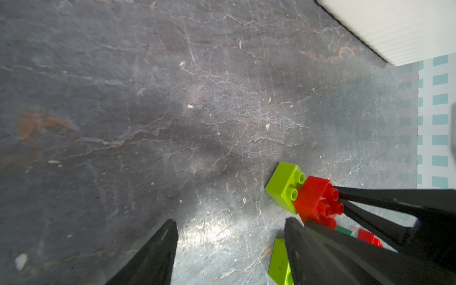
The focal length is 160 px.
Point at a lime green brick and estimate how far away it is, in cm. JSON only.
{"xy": [285, 183], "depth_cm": 14.0}
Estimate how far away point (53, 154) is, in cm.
7.8
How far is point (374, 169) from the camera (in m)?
0.299
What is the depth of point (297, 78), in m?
0.179
